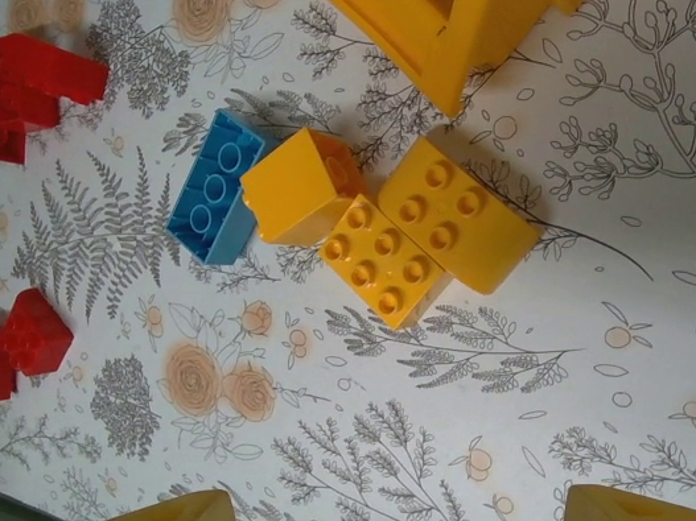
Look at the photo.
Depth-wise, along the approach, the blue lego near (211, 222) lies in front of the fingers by 16.2 cm.
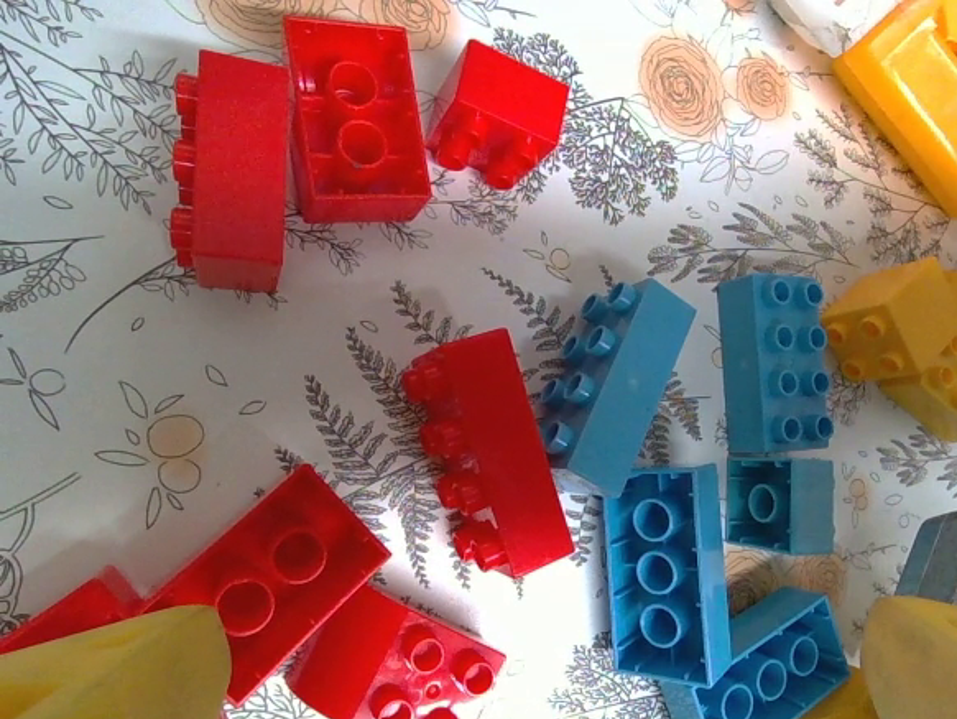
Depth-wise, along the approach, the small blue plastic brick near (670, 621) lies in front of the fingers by 7.8 cm.
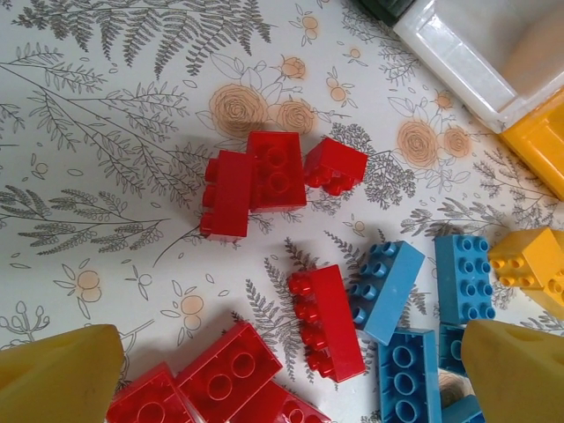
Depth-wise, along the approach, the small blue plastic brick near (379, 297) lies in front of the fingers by 9.4 cm.
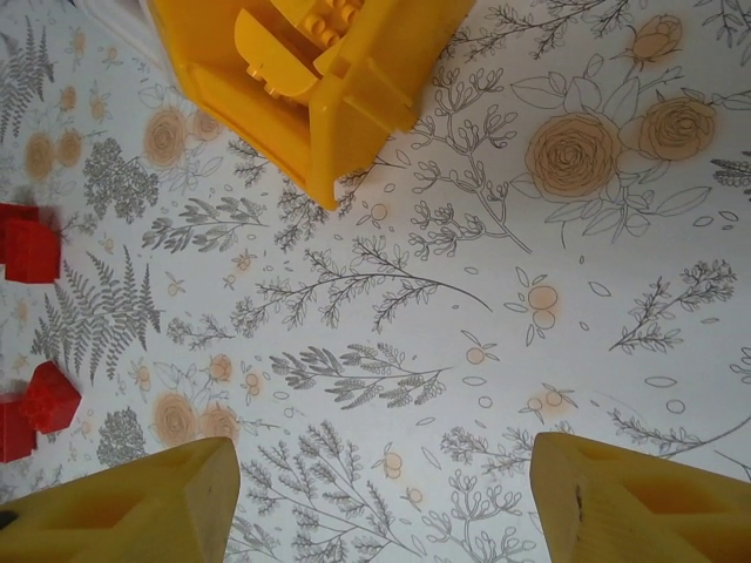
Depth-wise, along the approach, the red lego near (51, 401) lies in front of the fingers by 20.2 cm.
